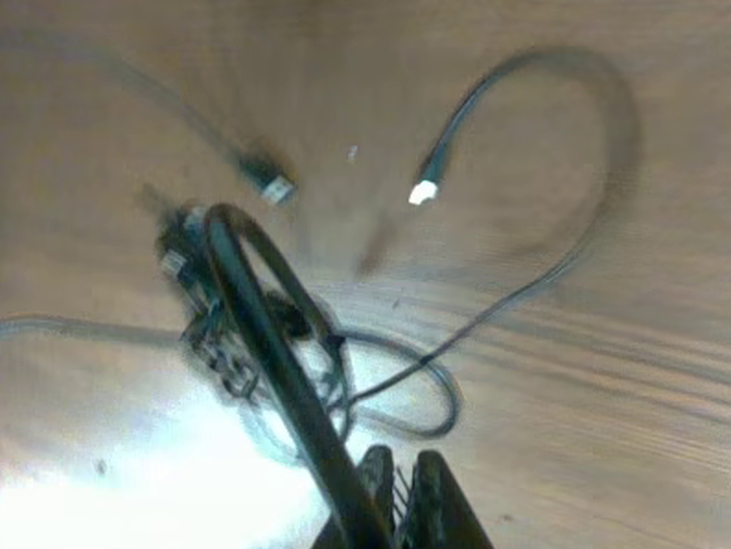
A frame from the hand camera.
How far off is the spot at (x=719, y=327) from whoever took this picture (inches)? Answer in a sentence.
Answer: The spot at (x=719, y=327) sits about 9.8 inches away.
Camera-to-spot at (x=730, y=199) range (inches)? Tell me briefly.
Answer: 9.4 inches.
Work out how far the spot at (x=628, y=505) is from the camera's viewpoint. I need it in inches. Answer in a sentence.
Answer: I'd say 11.3 inches.
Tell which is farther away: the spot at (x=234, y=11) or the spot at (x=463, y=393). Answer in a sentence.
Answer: The spot at (x=234, y=11), it's more distant.
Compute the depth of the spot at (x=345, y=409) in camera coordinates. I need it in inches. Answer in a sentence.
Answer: It's roughly 15.0 inches from the lens.
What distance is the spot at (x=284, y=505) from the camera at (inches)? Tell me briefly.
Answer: Depth: 16.9 inches.
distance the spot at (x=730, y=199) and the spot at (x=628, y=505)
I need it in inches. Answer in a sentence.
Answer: It's about 6.1 inches.
